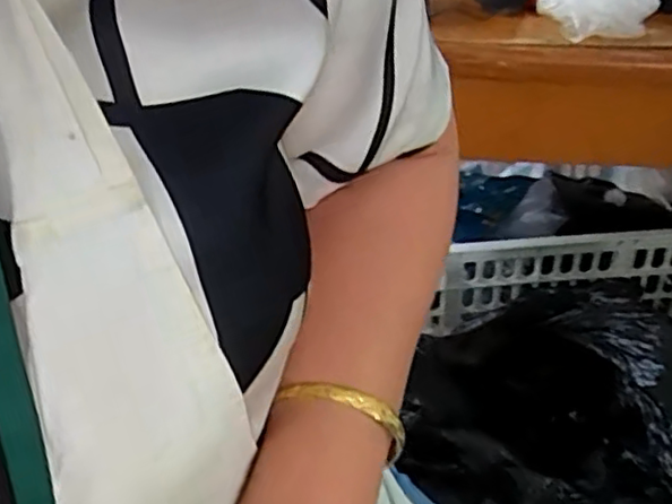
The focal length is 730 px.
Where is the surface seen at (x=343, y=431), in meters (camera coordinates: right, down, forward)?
(0.003, 0.068, 0.278)

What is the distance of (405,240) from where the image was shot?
0.33m

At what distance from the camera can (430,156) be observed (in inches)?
13.45

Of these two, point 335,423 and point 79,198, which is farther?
point 335,423

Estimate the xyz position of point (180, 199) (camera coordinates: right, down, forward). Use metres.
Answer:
(-0.039, -0.013, 0.189)

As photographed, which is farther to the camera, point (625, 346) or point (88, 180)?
point (625, 346)

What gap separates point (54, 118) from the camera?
0.16 metres

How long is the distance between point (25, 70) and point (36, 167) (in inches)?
0.80

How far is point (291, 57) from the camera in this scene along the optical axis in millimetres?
208

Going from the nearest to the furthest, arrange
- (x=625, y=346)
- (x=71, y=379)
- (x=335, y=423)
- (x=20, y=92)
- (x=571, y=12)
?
(x=20, y=92) < (x=71, y=379) < (x=335, y=423) < (x=571, y=12) < (x=625, y=346)

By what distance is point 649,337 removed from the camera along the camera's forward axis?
0.65 metres

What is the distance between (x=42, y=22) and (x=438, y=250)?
219 mm

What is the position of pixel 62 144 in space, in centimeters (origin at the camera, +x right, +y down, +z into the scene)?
(-5.9, -2.3, 16.5)

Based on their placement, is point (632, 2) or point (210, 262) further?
point (632, 2)

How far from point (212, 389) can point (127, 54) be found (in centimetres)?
9.3

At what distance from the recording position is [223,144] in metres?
0.20

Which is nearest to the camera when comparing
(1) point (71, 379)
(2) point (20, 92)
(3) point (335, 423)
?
(2) point (20, 92)

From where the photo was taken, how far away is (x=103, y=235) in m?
0.17

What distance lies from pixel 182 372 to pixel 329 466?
9.0 centimetres

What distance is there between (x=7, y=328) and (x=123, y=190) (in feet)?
0.13

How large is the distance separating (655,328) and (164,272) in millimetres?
579

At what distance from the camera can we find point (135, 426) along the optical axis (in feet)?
0.65

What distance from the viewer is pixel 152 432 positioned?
20.2 centimetres
